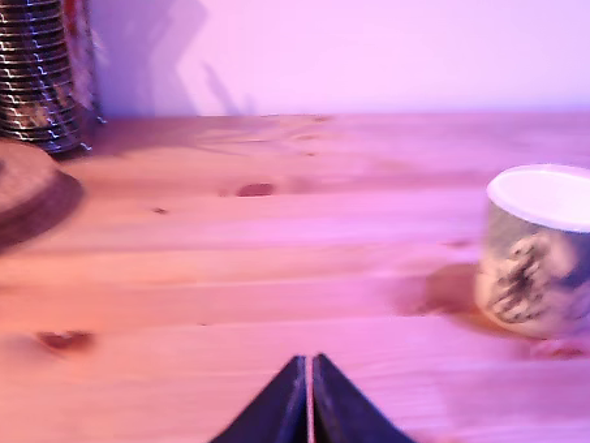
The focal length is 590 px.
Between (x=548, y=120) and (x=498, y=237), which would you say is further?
(x=548, y=120)

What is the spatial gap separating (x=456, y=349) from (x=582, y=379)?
68mm

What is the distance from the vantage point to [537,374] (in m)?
0.33

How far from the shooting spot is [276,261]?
1.378 feet

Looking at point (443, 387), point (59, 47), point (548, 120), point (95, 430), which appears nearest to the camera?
point (95, 430)

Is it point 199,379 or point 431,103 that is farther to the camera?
point 431,103

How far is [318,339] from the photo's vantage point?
34.8cm

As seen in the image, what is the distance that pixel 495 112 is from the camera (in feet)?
2.36

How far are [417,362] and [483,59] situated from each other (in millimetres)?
532

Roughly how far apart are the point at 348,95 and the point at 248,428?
2.279 ft

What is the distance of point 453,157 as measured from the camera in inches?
23.34

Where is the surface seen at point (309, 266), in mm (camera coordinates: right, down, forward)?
(10, 32, 415)

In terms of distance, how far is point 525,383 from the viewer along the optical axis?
321 millimetres

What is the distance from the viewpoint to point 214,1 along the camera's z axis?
2.228 ft

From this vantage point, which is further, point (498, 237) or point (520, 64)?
point (520, 64)

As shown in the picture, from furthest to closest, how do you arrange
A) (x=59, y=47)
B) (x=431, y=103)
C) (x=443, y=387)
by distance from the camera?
(x=431, y=103) → (x=59, y=47) → (x=443, y=387)

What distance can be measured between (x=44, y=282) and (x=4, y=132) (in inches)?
9.99

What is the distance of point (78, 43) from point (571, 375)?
0.53m

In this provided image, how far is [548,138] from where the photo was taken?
25.28 inches

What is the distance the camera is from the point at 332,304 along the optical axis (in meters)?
0.38

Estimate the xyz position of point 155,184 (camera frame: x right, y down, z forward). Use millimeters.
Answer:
(-126, -34, 532)

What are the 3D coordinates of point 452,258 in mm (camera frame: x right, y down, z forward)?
(114, 27, 428)

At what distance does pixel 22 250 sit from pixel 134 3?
35.8cm
